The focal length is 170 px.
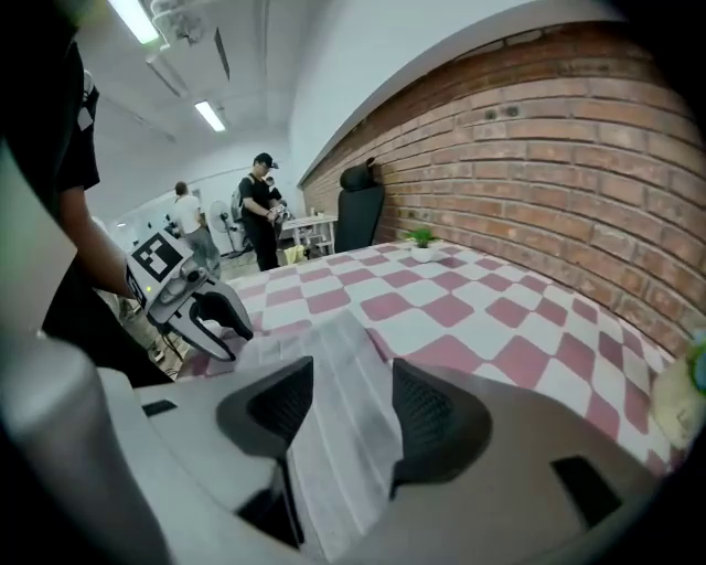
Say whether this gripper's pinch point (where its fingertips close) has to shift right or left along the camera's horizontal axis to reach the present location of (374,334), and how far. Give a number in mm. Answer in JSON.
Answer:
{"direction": "right", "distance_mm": 35}

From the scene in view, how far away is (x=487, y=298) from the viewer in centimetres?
27.1

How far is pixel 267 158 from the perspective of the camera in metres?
1.30

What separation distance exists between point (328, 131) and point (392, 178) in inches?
30.99

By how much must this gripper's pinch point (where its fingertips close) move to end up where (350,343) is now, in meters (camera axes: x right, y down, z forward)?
(0.001, 0.037, 0.113)

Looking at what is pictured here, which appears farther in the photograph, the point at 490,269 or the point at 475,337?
the point at 490,269

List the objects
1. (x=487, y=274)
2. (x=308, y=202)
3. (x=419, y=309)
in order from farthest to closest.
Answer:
(x=308, y=202)
(x=487, y=274)
(x=419, y=309)

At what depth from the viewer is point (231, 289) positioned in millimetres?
228

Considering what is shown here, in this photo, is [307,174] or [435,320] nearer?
[435,320]

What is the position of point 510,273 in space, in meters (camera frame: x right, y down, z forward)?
(0.405, -0.013, 0.342)

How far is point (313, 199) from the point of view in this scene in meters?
2.76

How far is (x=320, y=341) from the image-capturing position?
22.8cm

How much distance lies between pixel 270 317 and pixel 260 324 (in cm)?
2.4

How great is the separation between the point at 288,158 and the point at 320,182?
7.950 ft

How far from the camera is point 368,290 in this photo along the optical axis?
0.34 m

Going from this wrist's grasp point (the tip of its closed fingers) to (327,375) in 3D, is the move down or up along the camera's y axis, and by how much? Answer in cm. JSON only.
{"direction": "down", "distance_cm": 6.2}

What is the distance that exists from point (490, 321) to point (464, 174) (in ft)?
1.66

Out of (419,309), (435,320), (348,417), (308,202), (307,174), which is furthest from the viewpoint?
(308,202)

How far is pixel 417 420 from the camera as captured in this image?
64mm

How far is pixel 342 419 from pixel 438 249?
1.782 ft

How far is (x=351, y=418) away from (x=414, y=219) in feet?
2.62

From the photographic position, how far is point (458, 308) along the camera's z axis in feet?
0.85

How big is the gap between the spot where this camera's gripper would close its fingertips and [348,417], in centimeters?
8.7

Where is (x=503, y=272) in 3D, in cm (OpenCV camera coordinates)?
(38.7, -1.6, 34.9)

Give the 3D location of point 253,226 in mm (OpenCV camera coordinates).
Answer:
(-952, -483, 1383)

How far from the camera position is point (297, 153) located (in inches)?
100.90

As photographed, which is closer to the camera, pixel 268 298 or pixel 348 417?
pixel 348 417
